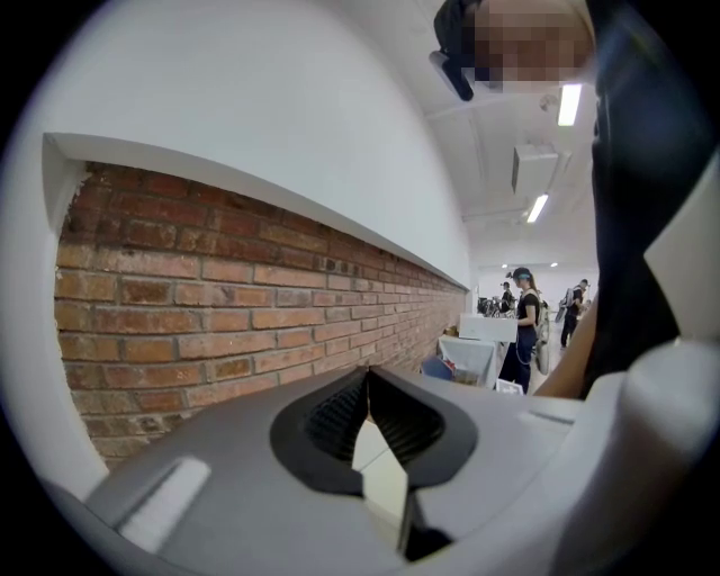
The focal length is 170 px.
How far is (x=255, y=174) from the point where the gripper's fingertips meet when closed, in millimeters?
352

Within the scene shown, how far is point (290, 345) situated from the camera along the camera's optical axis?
1.509 feet

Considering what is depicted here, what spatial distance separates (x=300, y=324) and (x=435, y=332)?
155.7cm

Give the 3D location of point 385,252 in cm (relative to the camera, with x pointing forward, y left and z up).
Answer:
(86.1, -12.4, 17.4)

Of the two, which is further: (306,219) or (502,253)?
(502,253)

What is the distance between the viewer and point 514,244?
10.964ft

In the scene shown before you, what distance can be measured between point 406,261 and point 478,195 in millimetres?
2674

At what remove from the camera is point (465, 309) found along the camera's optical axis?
4.04m

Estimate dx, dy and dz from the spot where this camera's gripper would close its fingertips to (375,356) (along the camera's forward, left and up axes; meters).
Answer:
(0.681, -0.060, -0.288)

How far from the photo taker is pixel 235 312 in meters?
0.35

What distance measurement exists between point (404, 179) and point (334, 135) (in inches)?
18.10

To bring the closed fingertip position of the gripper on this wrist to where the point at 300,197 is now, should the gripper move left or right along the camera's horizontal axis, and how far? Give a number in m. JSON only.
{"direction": "left", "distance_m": 0.139}

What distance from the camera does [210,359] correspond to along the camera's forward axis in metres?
0.29

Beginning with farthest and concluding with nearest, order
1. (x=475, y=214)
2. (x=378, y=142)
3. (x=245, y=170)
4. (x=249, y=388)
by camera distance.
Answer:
(x=475, y=214) > (x=378, y=142) > (x=249, y=388) > (x=245, y=170)

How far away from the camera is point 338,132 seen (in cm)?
39.2

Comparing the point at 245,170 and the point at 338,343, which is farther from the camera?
the point at 338,343

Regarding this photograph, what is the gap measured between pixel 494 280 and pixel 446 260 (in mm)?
3819

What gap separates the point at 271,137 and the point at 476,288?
16.472ft

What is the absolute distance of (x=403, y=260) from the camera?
102.9cm

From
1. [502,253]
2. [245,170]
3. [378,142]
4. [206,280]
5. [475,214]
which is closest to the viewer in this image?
[245,170]

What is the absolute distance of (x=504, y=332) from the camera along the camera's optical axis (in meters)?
1.43

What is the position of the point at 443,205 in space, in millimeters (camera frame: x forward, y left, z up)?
(1429, -783, 768)

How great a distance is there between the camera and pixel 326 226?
0.57 metres

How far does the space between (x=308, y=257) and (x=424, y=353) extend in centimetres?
132.1

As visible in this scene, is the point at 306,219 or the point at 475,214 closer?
the point at 306,219

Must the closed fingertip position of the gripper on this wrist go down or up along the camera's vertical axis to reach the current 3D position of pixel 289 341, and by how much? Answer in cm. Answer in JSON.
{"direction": "down", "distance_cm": 10.7}

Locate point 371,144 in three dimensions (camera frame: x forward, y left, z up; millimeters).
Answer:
(521, -39, 526)
